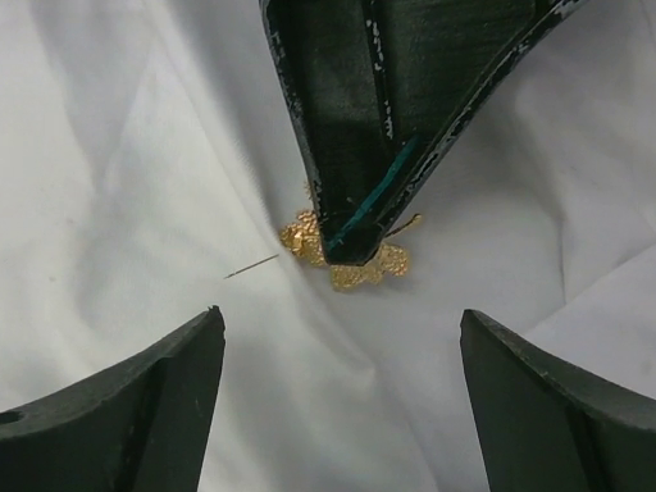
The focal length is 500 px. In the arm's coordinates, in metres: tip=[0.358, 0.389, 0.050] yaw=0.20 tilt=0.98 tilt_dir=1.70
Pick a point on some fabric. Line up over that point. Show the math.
Fabric: pixel (122, 168)
Spot straight below the gripper: (333, 328)
Gap right in the picture: about -0.075 m
Gap up in the picture: about 0.057 m
Picture right, in the arm's axes = (cos(yaw), sin(yaw)) = (cos(0.20), sin(0.20)) = (0.980, 0.199)
Picture up, in the arm's axes = (-sin(yaw), cos(yaw)) = (-0.199, 0.980)
Move = gap right * picture right + gap up * picture up = -0.075 * (0.980, 0.199) + 0.057 * (-0.199, 0.980) = (-0.085, 0.041) m
Goal = tip + move = (0.358, 0.389) + (-0.085, 0.041) = (0.273, 0.430) m
Distance to move = sqrt((-0.085)^2 + 0.041^2) = 0.094 m
Lined up before the move (within 0.02 m)? 0.094 >= 0.02, so no
